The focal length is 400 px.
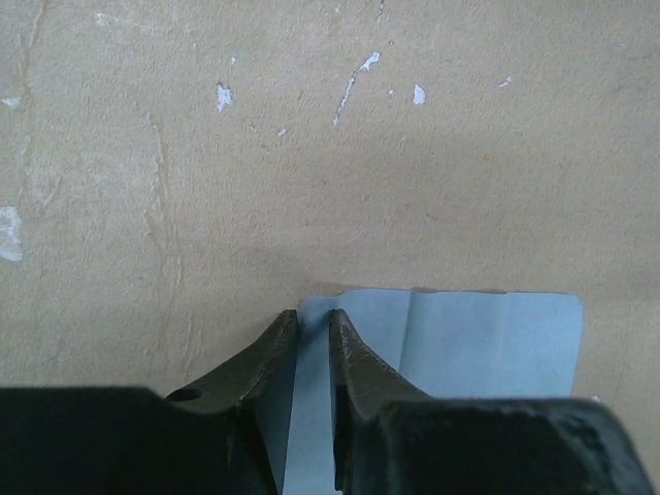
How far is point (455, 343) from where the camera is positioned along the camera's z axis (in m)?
0.17

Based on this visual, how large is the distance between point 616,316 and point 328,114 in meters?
0.16

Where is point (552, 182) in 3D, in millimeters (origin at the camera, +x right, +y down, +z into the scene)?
(91, -29, 168)

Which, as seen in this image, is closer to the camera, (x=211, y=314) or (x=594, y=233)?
(x=211, y=314)

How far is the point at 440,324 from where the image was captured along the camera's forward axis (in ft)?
0.55

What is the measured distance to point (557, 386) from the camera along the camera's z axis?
183 millimetres

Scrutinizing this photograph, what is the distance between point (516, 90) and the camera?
0.16 metres

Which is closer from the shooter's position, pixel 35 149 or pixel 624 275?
pixel 35 149

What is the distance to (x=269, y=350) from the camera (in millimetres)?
101

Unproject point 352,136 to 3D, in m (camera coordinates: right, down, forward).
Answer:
(0.006, -0.042, 0.148)

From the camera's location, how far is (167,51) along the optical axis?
0.13 m

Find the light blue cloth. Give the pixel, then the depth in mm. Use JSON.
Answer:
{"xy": [464, 341], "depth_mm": 170}

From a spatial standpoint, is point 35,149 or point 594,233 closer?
point 35,149

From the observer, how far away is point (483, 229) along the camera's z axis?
0.539 feet

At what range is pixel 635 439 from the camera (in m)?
0.20

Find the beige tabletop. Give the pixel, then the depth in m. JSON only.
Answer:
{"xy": [156, 155], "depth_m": 0.135}

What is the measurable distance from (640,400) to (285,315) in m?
0.18

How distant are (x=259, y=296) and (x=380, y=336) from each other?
0.05 meters

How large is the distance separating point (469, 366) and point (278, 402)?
10.8cm
